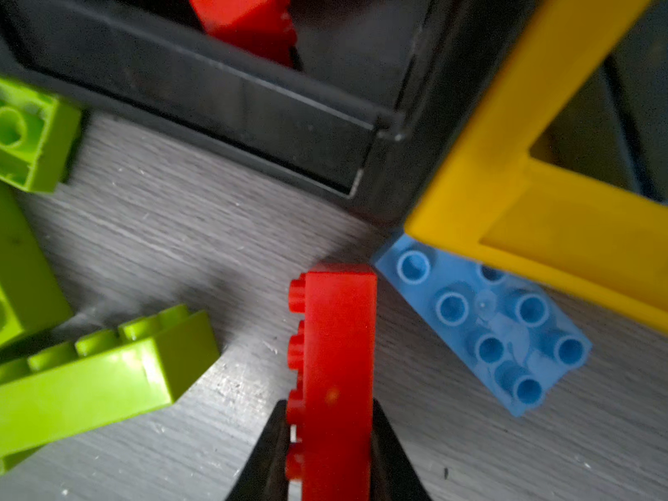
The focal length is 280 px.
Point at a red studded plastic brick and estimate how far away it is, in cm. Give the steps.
Position in the image: (330, 350)
Endpoints: (298, 382), (372, 383)
Size in the image = √((372 − 298)² + (383 − 382)²) = 74 px
Real size ≈ 2.0 cm
Distance = focal length × real size ÷ size in the image = 280 × 2.0 ÷ 74 = 7.6 cm
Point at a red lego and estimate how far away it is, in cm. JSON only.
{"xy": [252, 25], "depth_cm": 7.3}
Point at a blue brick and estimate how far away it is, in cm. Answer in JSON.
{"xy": [492, 314], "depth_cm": 8.5}
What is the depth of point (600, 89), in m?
0.075
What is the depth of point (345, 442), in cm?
7.4
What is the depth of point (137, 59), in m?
0.063
